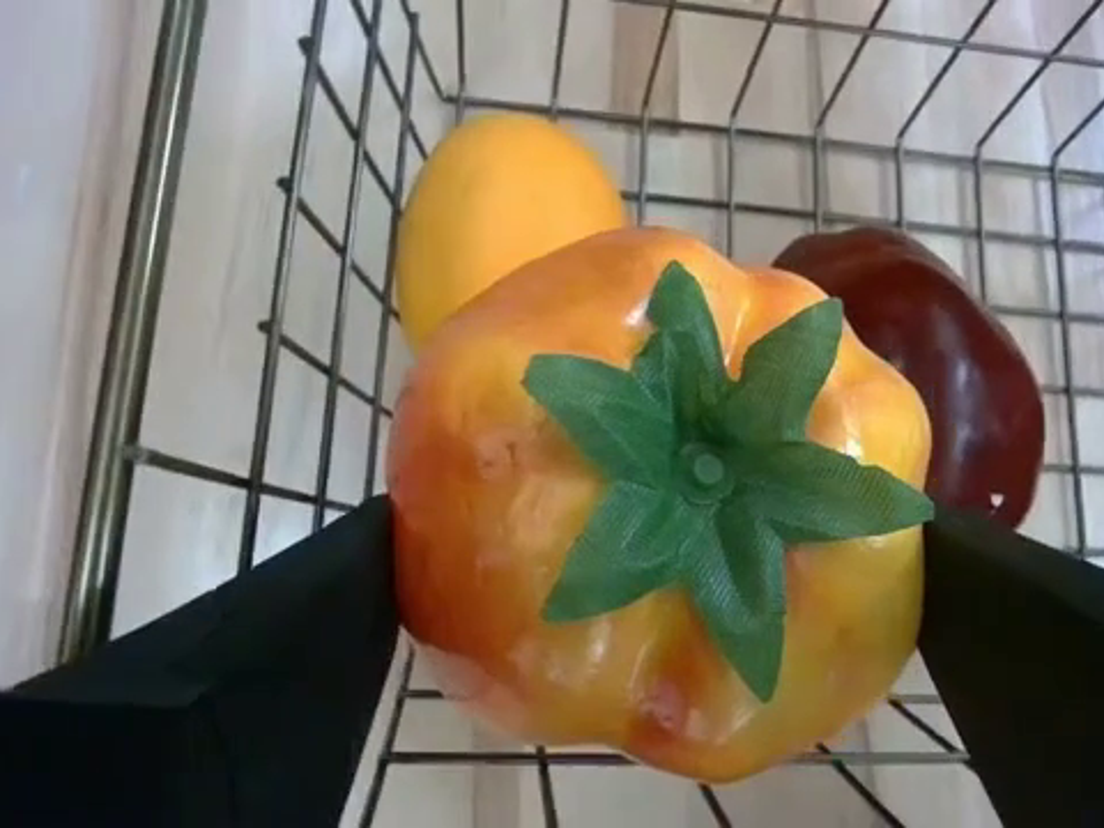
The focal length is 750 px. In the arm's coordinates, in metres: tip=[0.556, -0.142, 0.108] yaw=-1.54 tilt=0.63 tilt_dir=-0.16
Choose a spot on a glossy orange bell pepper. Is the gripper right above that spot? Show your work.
Glossy orange bell pepper: at (661, 445)
Going straight down, the gripper lands at: (673, 537)
Offset right in the image ≈ -0.007 m
Offset up in the image ≈ 0.008 m
Image right, in the arm's axes = (cos(yaw), sin(yaw)) = (cos(-1.54), sin(-1.54)) = (0.031, -1.000)
Image up, in the arm's axes = (-sin(yaw), cos(yaw)) = (1.000, 0.031)
Move = offset right · image right + offset up · image up = -0.007 · (0.031, -1.000) + 0.008 · (1.000, 0.031) = (0.008, 0.007) m
New position = tip + move = (0.556, -0.142) + (0.008, 0.007) = (0.564, -0.135) m
Distance to move = √(0.008² + 0.007²) = 0.011 m
Lined up (within 0.02 m)? 0.011 < 0.02, so yes
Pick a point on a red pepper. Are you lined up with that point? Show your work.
Red pepper: at (921, 323)
Going straight down, the gripper lands at: (673, 537)
Offset right in the image ≈ 0.063 m
Offset up in the image ≈ 0.049 m
Image right, in the arm's axes = (cos(yaw), sin(yaw)) = (cos(-1.54), sin(-1.54)) = (0.031, -1.000)
Image up, in the arm's axes = (-sin(yaw), cos(yaw)) = (1.000, 0.031)
Move = offset right · image right + offset up · image up = 0.063 · (0.031, -1.000) + 0.049 · (1.000, 0.031) = (0.051, -0.061) m
New position = tip + move = (0.556, -0.142) + (0.051, -0.061) = (0.607, -0.203) m
Distance to move = √(0.051² + (-0.061)²) = 0.080 m
Lined up (within 0.02 m)? 0.080 ≥ 0.02, so no
